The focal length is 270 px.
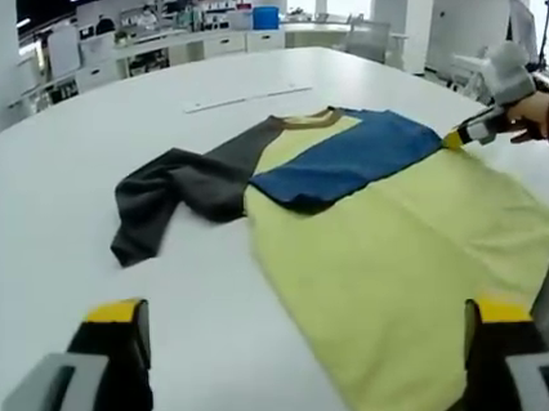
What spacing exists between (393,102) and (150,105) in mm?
572

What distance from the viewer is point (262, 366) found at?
0.160 m

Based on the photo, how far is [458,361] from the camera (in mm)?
139

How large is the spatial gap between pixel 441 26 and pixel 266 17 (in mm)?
3525

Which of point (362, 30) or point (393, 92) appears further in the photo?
point (362, 30)

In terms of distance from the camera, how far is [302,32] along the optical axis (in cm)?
259.0

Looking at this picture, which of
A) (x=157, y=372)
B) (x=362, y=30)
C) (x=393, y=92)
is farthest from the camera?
(x=362, y=30)

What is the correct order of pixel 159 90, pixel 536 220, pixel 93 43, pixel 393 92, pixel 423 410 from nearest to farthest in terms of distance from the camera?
1. pixel 423 410
2. pixel 536 220
3. pixel 393 92
4. pixel 159 90
5. pixel 93 43

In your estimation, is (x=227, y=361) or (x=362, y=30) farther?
(x=362, y=30)

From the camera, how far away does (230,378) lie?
0.154 m

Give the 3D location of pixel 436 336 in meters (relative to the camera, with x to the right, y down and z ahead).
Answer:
(0.116, 0.100, 0.159)

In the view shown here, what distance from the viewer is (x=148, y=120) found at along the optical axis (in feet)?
1.636

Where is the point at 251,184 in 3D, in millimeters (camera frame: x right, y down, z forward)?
(-25, -23, 305)

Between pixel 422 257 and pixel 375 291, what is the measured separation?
0.199 ft

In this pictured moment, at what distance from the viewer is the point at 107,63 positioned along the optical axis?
169.9 cm

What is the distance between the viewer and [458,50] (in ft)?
11.025

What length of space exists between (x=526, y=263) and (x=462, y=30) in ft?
16.743

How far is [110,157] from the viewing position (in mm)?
391

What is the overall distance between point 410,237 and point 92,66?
2.433 metres

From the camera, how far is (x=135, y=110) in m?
0.560

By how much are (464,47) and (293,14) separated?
3.637m

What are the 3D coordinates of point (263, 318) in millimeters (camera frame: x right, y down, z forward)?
(-9, 83, 188)

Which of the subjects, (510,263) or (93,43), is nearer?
(510,263)
